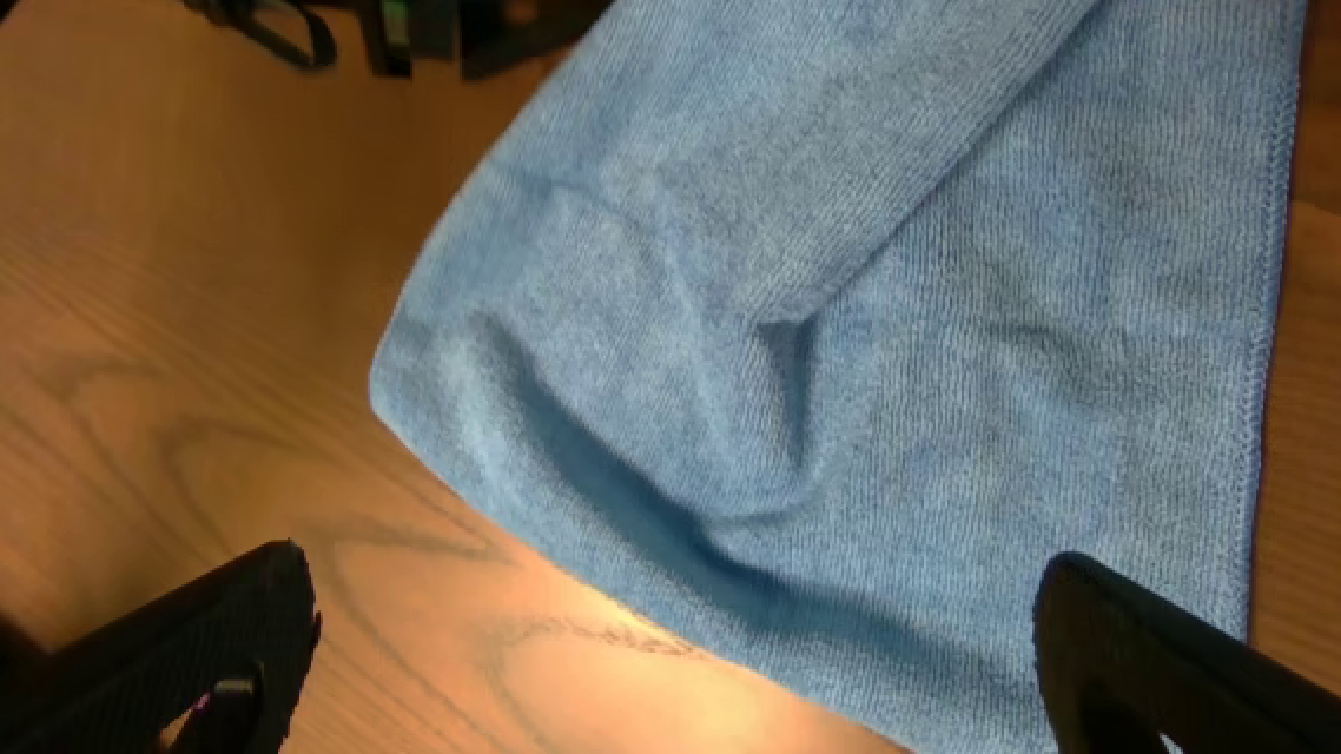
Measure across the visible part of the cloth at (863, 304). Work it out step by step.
Actual size ≈ 27.4 cm
Endpoints: (418, 263), (1268, 342)
Size in the image = √((1268 − 418)² + (342 − 263)²) = 854 px
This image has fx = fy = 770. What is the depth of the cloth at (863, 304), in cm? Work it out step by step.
Depth = focal length × actual size ÷ size in the image = 770 × 27.4 ÷ 854 = 24.7 cm
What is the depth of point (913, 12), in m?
0.233
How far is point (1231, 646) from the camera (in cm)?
7.0
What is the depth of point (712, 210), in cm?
26.3
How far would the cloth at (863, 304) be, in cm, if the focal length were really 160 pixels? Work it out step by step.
Depth = focal length × actual size ÷ size in the image = 160 × 27.4 ÷ 854 = 5.1 cm
